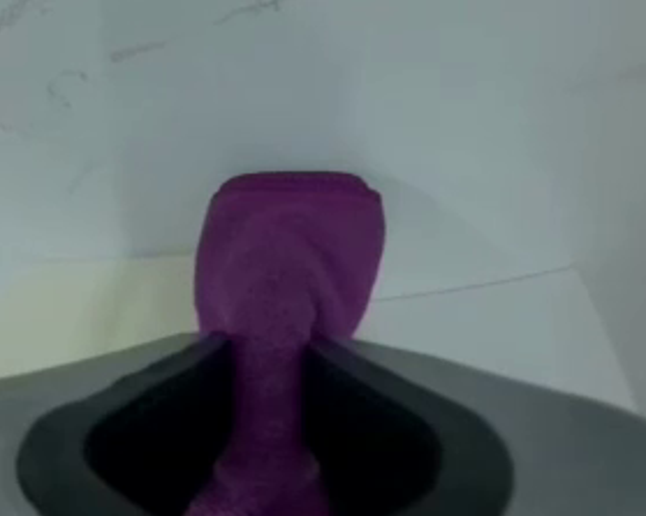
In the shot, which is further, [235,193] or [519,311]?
[519,311]

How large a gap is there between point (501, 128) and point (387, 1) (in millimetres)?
67

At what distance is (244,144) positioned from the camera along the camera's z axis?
0.135 meters

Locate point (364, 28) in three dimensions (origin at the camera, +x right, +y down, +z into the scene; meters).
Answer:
(0.016, -0.073, 0.099)

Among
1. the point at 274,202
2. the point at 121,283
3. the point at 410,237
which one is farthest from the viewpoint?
the point at 121,283

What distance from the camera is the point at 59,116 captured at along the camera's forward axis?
123 millimetres

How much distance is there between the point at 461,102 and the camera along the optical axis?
0.119m

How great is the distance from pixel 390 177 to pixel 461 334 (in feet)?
0.313

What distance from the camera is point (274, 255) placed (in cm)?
12.1

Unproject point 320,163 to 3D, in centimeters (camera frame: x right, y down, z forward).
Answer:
(0.0, -3.9, 14.1)

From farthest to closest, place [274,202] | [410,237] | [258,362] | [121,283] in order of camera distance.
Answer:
[121,283], [410,237], [274,202], [258,362]

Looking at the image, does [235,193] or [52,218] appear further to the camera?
[52,218]

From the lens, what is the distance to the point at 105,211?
17.0 centimetres

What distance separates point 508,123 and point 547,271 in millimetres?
106

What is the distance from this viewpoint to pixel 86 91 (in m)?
0.114

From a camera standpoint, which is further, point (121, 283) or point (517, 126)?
point (121, 283)

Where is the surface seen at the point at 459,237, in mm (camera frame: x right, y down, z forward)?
(67, -9, 173)

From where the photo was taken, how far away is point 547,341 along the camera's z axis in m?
0.172

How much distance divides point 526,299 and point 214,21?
0.202m

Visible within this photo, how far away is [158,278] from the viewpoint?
198mm

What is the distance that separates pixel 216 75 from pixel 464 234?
0.443ft

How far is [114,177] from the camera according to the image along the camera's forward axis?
0.492 feet

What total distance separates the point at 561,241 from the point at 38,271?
0.352 m
